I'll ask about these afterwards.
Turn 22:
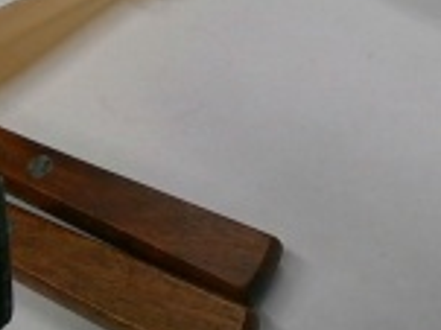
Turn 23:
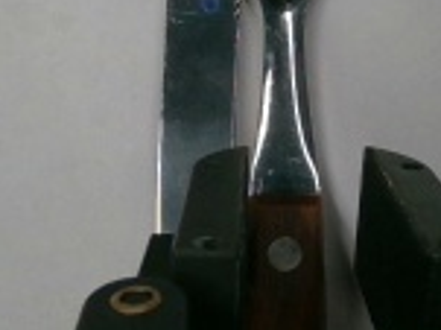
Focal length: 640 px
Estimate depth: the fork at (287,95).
Approx. 10.2 cm.

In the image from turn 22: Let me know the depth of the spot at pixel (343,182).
Approx. 15.0 cm.

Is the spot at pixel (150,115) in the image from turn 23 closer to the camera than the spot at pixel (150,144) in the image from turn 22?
Yes.

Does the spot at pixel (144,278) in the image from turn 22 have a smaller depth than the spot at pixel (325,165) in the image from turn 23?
No.

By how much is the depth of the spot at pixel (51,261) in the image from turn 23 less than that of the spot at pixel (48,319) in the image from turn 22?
2.1 cm.

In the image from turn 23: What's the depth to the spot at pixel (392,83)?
Approx. 12.1 cm.

